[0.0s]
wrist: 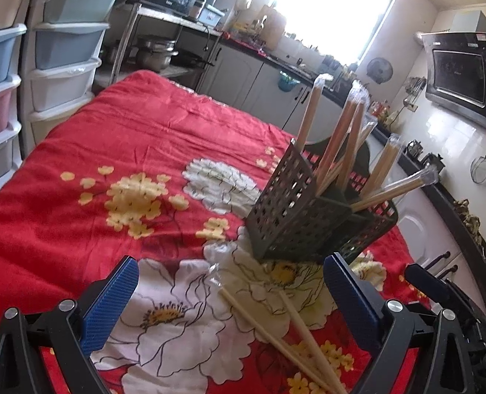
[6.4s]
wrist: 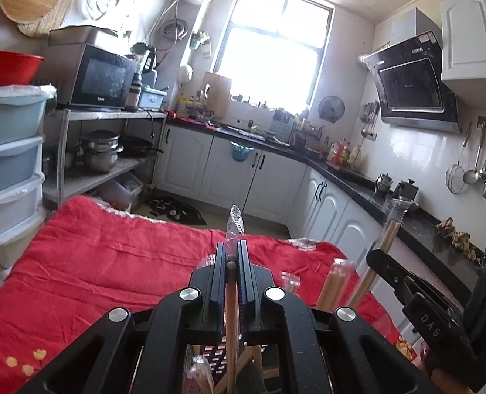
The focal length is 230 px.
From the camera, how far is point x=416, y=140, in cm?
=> 124.8 cm.
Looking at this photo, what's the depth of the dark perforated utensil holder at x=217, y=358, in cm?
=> 20.4 cm.
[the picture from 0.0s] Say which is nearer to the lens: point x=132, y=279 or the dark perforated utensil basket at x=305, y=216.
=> Point x=132, y=279.
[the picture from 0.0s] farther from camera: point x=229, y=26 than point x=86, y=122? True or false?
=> True.
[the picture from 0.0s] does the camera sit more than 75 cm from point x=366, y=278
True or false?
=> False.
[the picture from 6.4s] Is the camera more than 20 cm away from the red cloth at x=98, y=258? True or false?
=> True.
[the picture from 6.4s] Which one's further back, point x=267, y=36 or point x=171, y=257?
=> Point x=267, y=36.
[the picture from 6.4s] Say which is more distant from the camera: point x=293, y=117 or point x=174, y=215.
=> Point x=293, y=117.
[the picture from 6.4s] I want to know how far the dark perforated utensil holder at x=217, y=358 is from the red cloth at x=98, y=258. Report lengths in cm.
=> 29.5 cm.
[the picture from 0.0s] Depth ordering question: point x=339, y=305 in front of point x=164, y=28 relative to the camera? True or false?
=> True.
